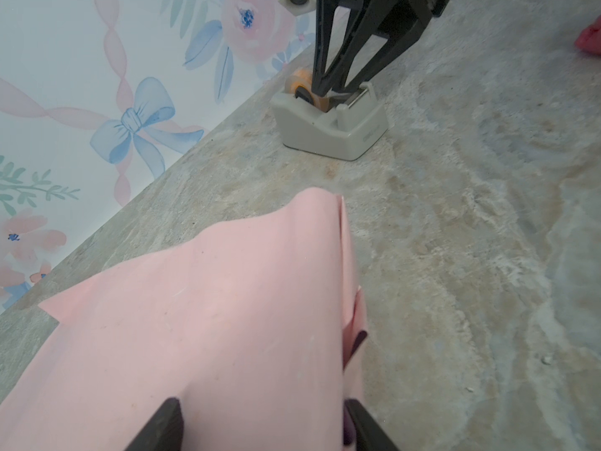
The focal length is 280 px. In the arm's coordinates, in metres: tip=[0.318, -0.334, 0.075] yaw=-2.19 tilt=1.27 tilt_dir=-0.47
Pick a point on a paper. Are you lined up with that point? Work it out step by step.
Paper: pixel (195, 320)
Spot straight below the gripper: (266, 408)
Offset right in the image ≈ -0.026 m
Offset up in the image ≈ 0.031 m
Image right, in the arm's axes = (cos(yaw), sin(yaw)) = (cos(-2.19), sin(-2.19)) = (-0.580, -0.814)
Image up, in the arm's axes = (-sin(yaw), cos(yaw)) = (0.814, -0.580)
Move = offset right × image right + offset up × image up = -0.026 × (-0.580, -0.814) + 0.031 × (0.814, -0.580) = (0.040, 0.003) m
Target = tip + move = (0.318, -0.334) + (0.040, 0.003) = (0.358, -0.331) m
Length of the move = √(0.040² + 0.003²) = 0.040 m
Lined up (within 0.02 m)? 0.040 ≥ 0.02, so no
